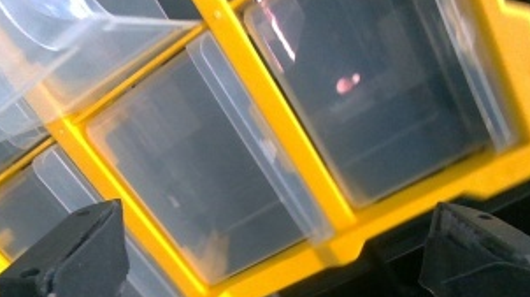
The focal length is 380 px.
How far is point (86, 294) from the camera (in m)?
0.076
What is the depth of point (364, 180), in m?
0.197
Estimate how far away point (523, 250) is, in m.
0.070
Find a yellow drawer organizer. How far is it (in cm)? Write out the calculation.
Position in the image: (488, 171)
Opposite edges: (178, 41), (287, 285)
Size in pixels = √((287 − 178)² + (285 − 41)²) = 267 px
Physical size ≈ 13.8 cm
Distance from the camera = focal length × physical size ÷ size in pixels = 380 × 13.8 ÷ 267 = 19.6 cm
